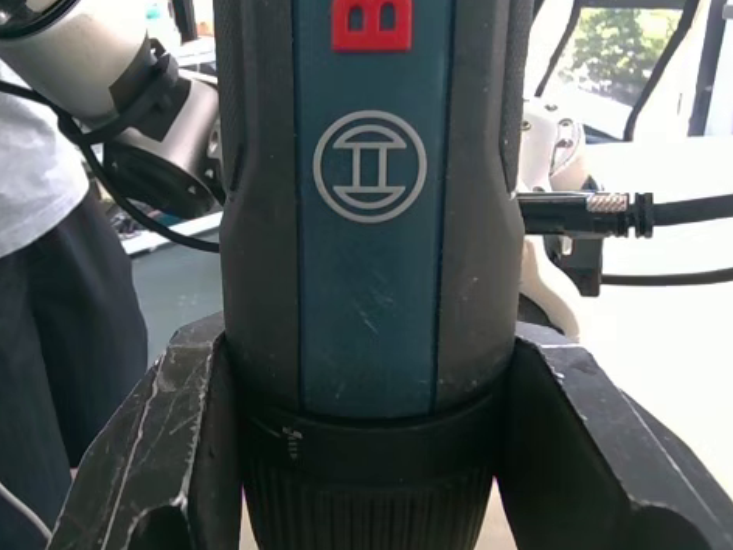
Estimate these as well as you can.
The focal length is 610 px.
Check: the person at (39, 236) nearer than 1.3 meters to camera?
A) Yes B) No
A
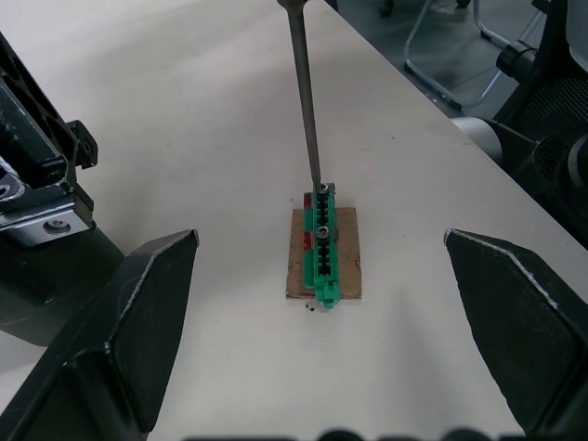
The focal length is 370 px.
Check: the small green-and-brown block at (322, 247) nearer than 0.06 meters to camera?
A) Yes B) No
B
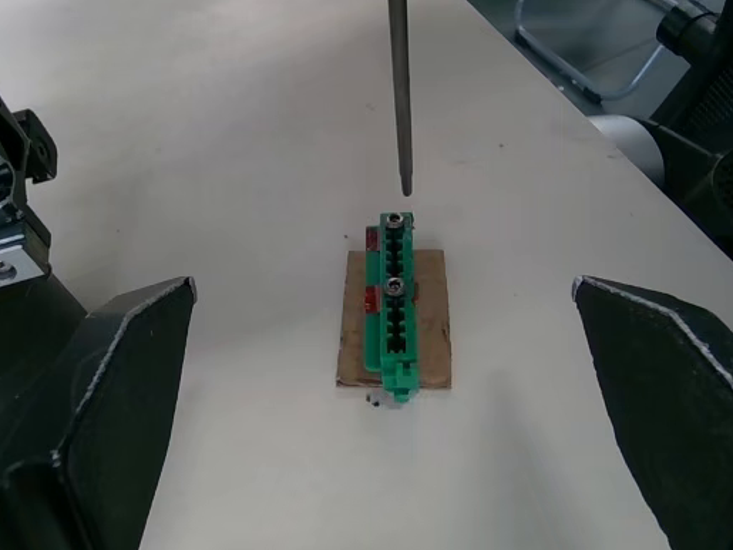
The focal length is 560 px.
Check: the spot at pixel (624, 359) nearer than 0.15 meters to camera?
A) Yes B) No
A
